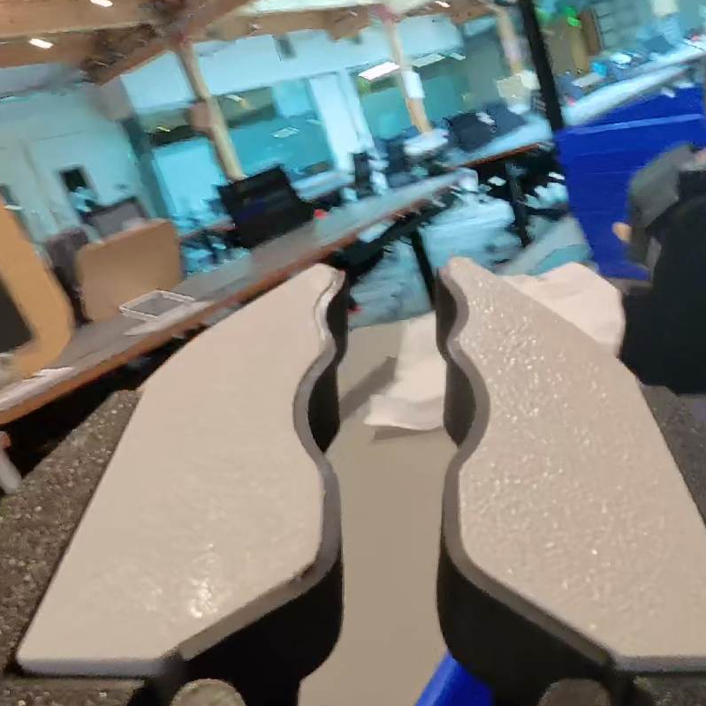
Input: Does the gap between the lens and the spot at <660, 697> exceed 10 cm? (Y/N)
Output: N
Input: Estimate how far from the lens the spot at <49, 301> is. Use centimetres.
Output: 57.3
Input: Estimate the camera's range to the spot at <376, 563>. Use centimetres.
Output: 41.3
Input: Distance, the spot at <570, 405> to the spot at <79, 374>? Use centimetres.
Output: 185.6
Input: What distance separates the spot at <660, 697> from the spot at <376, 563>? Use centimetres.
Output: 36.4
Input: Quick one: depth of the spot at <97, 509>? Use centimetres.
Output: 8.0
Input: Determine whether the spot at <570, 405> is positioned farther from the camera than the spot at <79, 374>. (Y/N)
Output: N
Input: The spot at <49, 301> is how far from the spot at <97, 509>? Use centimetres.
Output: 53.8
